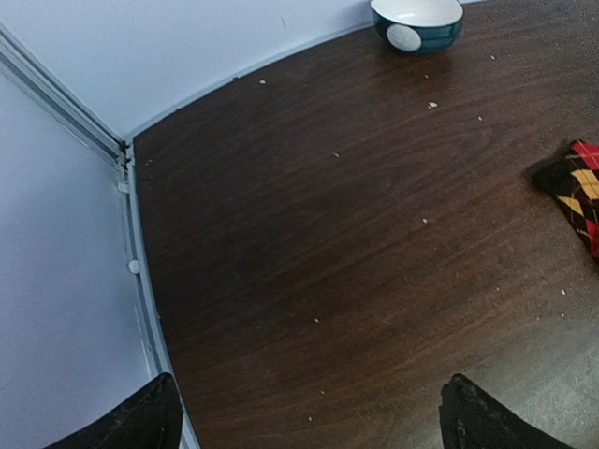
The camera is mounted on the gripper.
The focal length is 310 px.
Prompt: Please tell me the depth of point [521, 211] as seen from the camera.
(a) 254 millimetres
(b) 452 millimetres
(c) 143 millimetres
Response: (a)

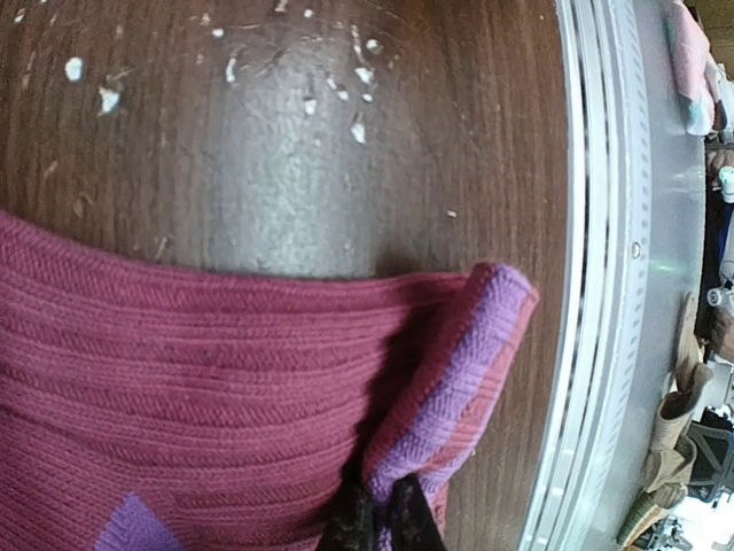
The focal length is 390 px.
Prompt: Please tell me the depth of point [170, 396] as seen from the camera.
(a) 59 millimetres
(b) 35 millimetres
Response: (a)

